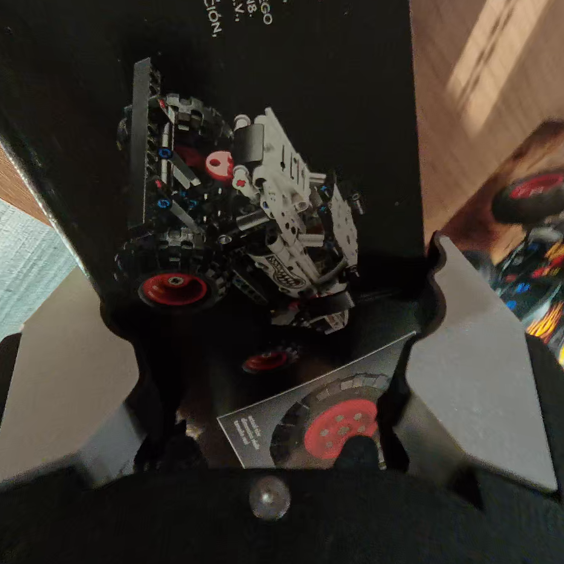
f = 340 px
[request] How far away does the spot at (532,405) sit from the point where this was shot? (in centimetres) Return JSON.
[reply] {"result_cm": 7.0}
[request] How far away does the spot at (286,361) sit from the point where this was shot? (in centimetres) Return JSON.
[reply] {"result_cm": 10.6}
[request] How far away does the spot at (91,396) sit from the point where this was shot? (in centimetres) Return JSON.
[reply] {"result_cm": 6.8}
[request] How far away does the spot at (288,122) sit from the point where this was shot? (in centimetres) Return JSON.
[reply] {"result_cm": 7.3}
[request] How far away does the spot at (407,254) sit from the point where this was shot? (in centimetres) Return JSON.
[reply] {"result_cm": 10.1}
[request] How far away does the spot at (420,13) sit from the point where this was shot? (in centimetres) Return JSON.
[reply] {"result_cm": 20.3}
[request] Give an estimate of the distance between the spot at (91,396) and the spot at (288,122). (in centimetres) Return JSON.
[reply] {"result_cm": 6.9}
